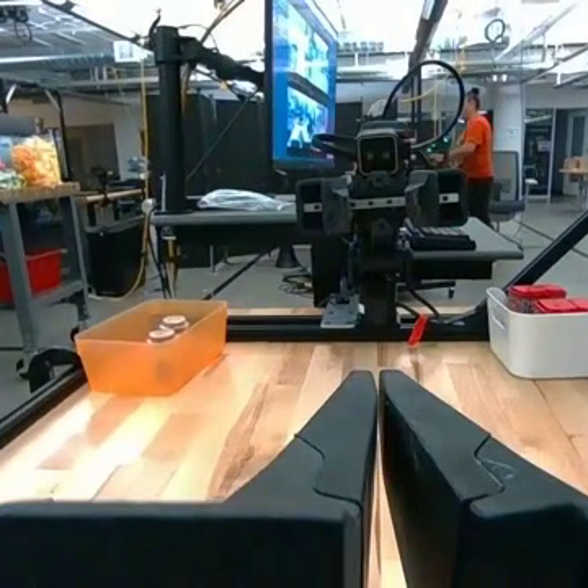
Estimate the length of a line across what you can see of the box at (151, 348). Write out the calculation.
Actual size: about 18.8 cm
Endpoints: (77, 348), (222, 348)
Apparent size = 222 - 77 = 145 px
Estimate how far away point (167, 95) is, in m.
1.163
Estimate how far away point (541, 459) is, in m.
0.463
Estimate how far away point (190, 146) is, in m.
1.245
